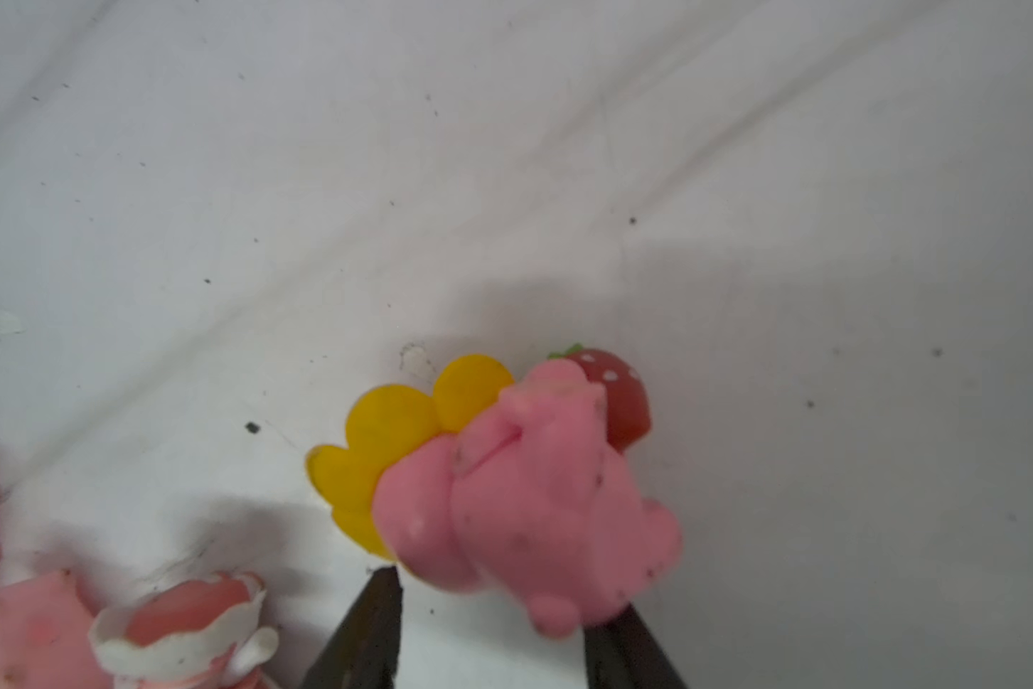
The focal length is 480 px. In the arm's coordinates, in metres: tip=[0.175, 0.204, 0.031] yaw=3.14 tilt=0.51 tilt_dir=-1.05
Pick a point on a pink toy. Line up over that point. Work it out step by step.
Pink toy: at (28, 687)
Going straight down, the gripper lands at: (503, 546)
Gap right in the picture ≈ -0.118 m
Gap up in the picture ≈ -0.036 m
Picture right, in the arm's axes = (cos(yaw), sin(yaw)) = (cos(3.14), sin(3.14)) = (-1.000, 0.002)
Picture up, in the arm's axes = (-sin(yaw), cos(yaw)) = (-0.002, -1.000)
Move = gap right × picture right + gap up × picture up = -0.118 × (-1.000, 0.002) + (-0.036) × (-0.002, -1.000) = (0.118, 0.036) m
Goal = tip + move = (0.175, 0.204) + (0.118, 0.036) = (0.293, 0.240) m
Length of the move = √(0.118² + 0.036²) = 0.123 m
Already lined up (within 0.02 m)? 0.123 ≥ 0.02, so no
